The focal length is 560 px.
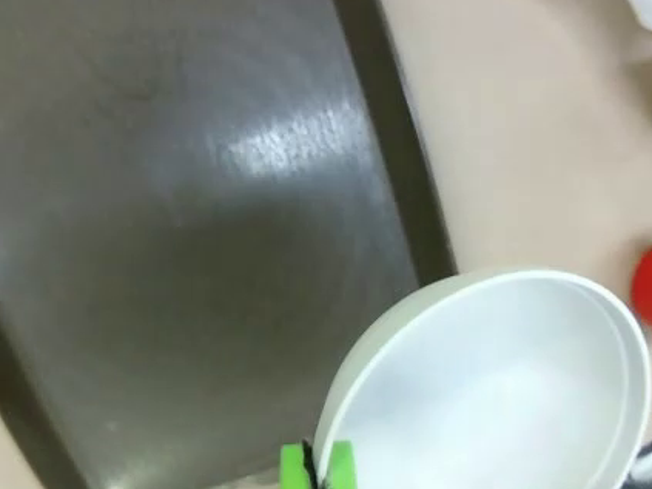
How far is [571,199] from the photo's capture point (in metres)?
0.401

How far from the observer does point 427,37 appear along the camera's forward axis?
332mm

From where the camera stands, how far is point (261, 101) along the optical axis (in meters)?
0.301

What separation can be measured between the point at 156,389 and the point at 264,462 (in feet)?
0.301

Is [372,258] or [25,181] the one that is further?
[372,258]

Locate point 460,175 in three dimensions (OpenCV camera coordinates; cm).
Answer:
(8.9, -4.6, 36.3)

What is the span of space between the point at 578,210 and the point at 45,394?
1.311 feet

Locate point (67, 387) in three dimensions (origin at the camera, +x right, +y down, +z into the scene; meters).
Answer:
(-0.156, 0.086, 0.305)

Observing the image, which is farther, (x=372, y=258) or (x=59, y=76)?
(x=372, y=258)

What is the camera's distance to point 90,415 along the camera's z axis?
0.314m

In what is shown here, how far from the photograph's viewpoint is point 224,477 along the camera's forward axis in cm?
35.2

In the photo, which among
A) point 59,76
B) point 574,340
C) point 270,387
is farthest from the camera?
point 270,387

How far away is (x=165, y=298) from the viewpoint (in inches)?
12.30

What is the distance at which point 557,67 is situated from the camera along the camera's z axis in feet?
1.214

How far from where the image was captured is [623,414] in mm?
164

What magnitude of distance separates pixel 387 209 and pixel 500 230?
95mm

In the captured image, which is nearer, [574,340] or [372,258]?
[574,340]

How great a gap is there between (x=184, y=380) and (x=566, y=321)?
0.788 feet

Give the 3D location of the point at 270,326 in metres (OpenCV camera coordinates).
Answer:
(-0.034, 0.050, 0.338)

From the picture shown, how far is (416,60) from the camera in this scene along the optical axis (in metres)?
0.333

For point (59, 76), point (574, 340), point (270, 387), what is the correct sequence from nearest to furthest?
1. point (574, 340)
2. point (59, 76)
3. point (270, 387)

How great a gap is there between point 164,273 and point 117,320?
0.128 ft

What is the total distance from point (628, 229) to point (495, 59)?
7.74 inches
